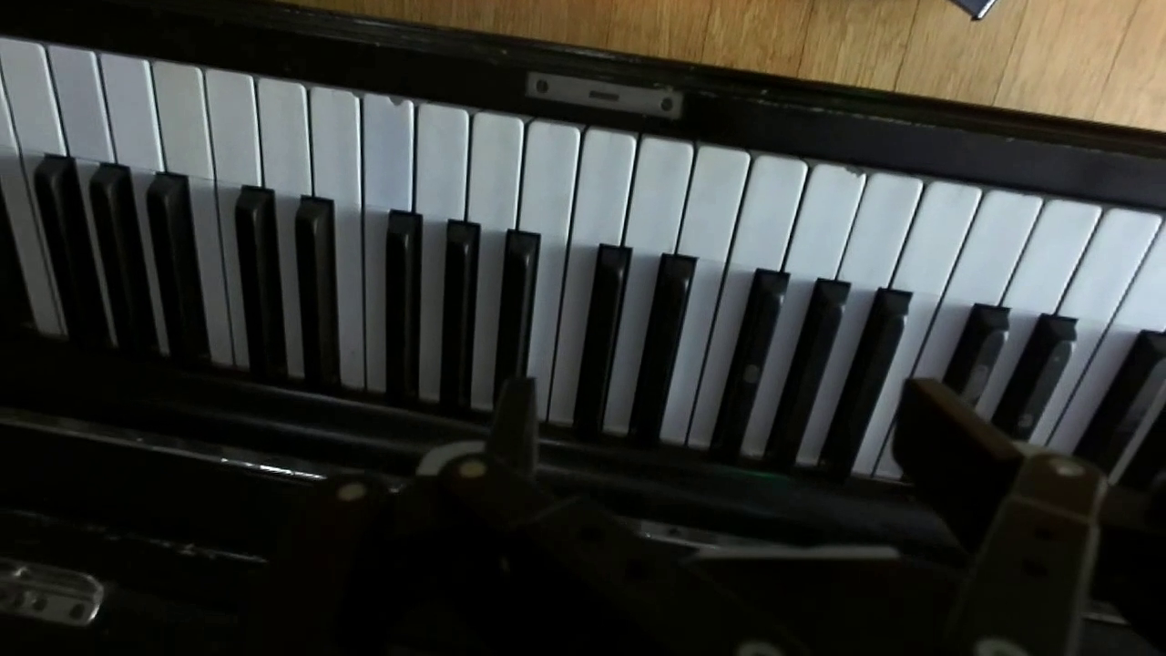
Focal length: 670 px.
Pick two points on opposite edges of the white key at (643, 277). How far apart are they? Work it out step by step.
True size ≈ 14.5 cm
Opposite edges: (617, 433), (668, 139)
Size in pixels = √((668 − 617)² + (433 − 139)²) = 298 px
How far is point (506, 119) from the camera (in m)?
0.28
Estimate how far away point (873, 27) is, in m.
0.89
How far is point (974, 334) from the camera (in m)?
0.29
